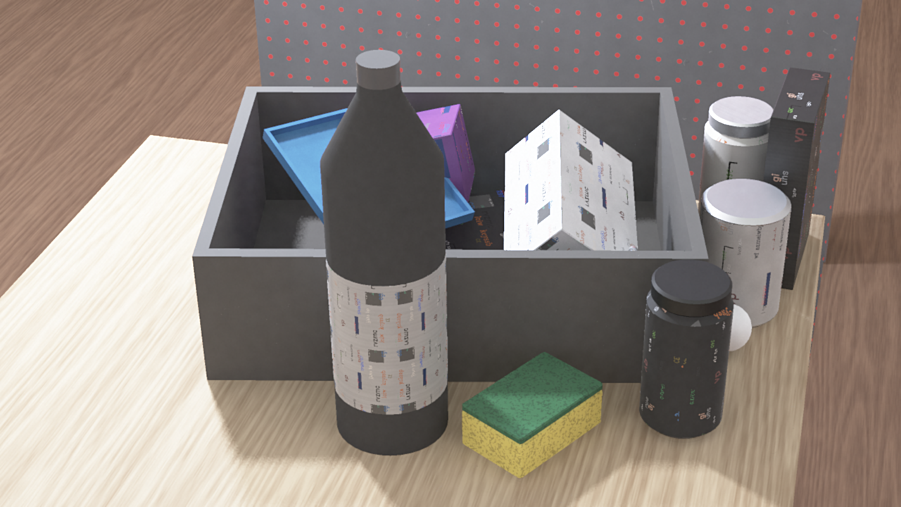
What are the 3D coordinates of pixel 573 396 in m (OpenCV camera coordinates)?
(0.093, 0.109, 1.155)

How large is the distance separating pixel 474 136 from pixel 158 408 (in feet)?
1.365

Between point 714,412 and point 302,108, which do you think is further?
point 302,108

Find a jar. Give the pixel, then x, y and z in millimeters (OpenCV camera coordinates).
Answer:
(686,348), at (174, 70, 1120)

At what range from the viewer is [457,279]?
1.184 meters

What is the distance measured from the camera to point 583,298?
3.906 feet

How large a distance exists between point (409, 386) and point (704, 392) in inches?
8.78

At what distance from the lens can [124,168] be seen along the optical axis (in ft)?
5.083

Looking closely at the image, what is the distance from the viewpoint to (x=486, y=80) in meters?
1.855

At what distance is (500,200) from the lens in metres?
1.403

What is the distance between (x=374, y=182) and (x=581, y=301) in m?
0.237

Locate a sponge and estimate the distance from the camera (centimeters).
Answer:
(531, 414), 113.7 centimeters

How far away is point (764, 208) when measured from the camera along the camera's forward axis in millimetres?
1251

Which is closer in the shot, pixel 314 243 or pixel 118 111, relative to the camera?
pixel 314 243

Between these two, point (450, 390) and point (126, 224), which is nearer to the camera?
point (450, 390)

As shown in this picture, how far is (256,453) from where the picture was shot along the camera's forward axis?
116.4 centimetres

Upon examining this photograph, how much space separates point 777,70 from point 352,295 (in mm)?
834

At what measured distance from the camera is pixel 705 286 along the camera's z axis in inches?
43.97

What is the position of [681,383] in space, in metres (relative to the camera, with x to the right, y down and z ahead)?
(0.173, 0.097, 1.138)
